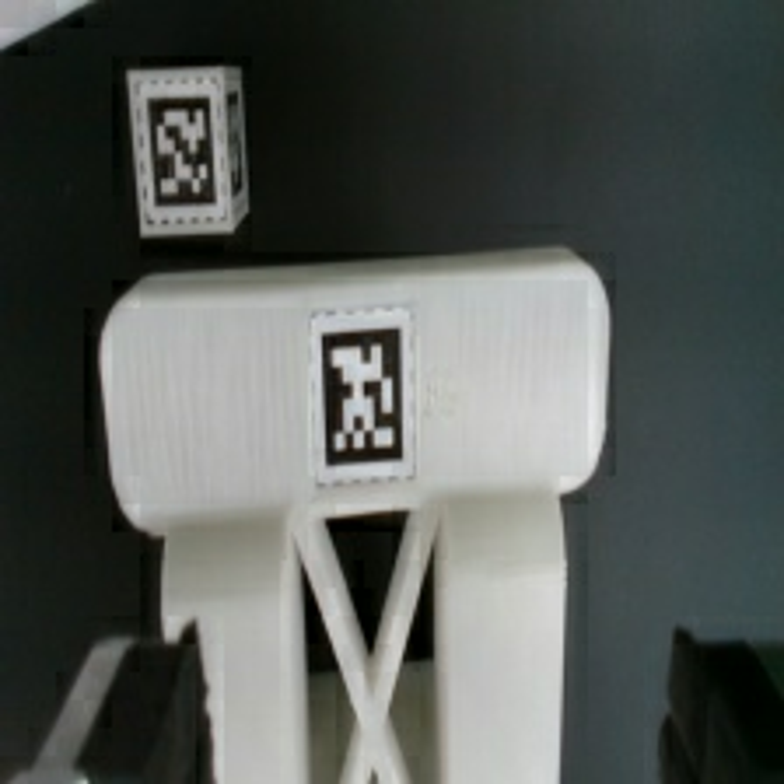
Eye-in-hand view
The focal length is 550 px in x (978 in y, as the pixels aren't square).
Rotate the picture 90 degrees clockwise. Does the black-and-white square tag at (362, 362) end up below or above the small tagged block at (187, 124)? below
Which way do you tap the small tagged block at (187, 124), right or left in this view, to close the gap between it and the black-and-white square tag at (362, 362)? right
